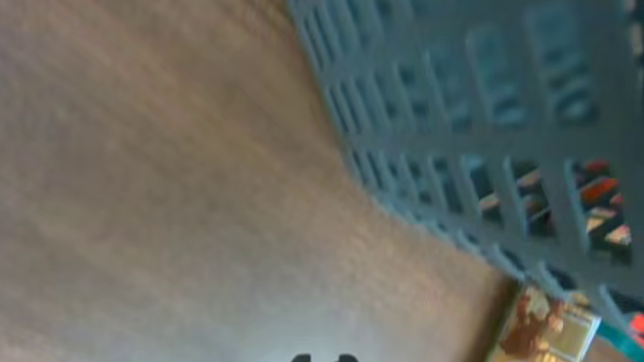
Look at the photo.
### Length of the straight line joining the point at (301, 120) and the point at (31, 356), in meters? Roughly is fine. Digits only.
0.21

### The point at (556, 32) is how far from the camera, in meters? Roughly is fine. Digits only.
0.10

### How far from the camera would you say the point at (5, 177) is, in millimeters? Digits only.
249

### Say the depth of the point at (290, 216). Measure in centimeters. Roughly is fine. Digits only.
31

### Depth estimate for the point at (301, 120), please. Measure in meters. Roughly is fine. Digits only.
0.31

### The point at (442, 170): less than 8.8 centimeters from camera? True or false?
false

